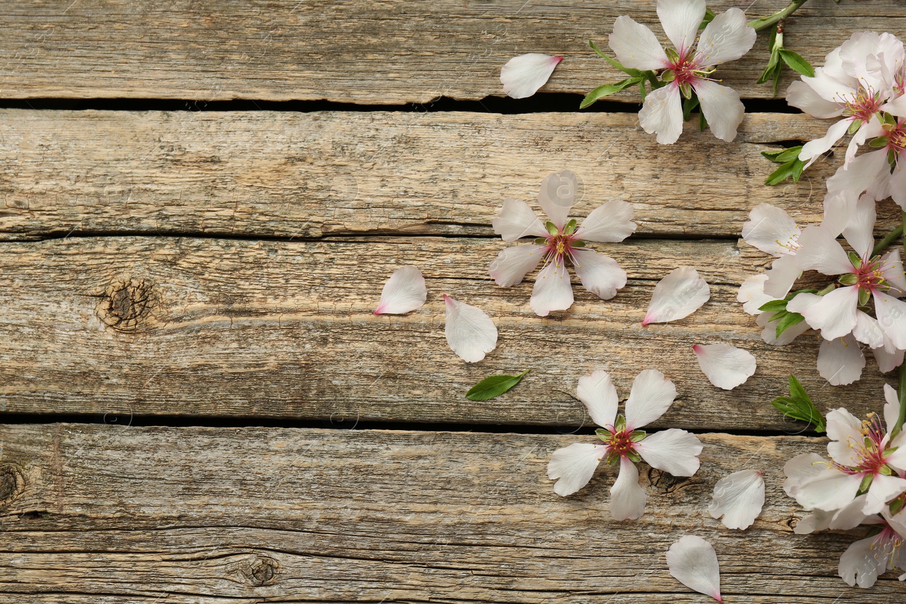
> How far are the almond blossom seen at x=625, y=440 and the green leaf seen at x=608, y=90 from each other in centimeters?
approximately 9.4 cm
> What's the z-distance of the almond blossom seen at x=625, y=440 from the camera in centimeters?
approximately 20.5 cm
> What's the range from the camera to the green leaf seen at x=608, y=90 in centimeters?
approximately 21.1 cm
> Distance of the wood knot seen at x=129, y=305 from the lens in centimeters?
approximately 21.5 cm
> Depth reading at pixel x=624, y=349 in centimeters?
approximately 21.2 cm
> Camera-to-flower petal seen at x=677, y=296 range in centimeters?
approximately 21.0 cm
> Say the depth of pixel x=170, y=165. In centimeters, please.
approximately 21.9 cm
